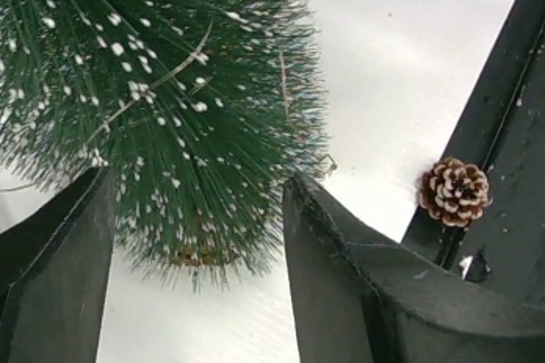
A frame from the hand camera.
1. To hold on to the pinecone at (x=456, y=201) with a single half-width crop, which side should I cut away, left or right?
left
2. Say someone nudges the pinecone straight away from the middle of the picture. Would it slide left or right?
right
